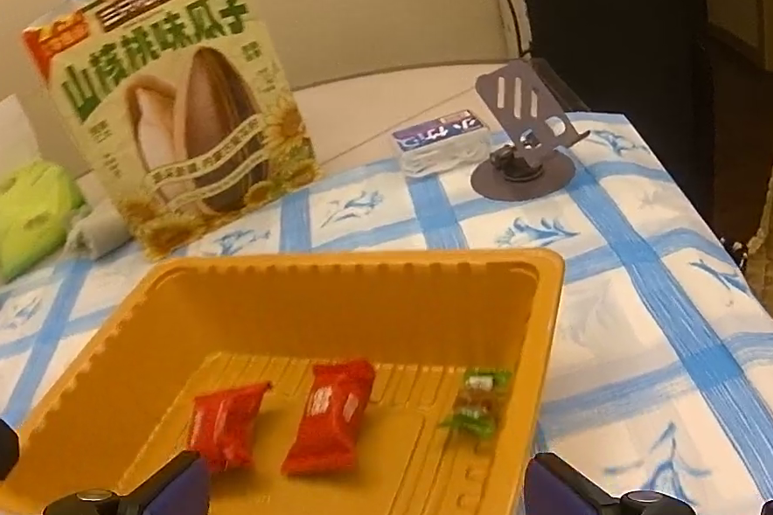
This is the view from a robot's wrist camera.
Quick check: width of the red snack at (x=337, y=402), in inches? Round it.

Roughly 1 inch.

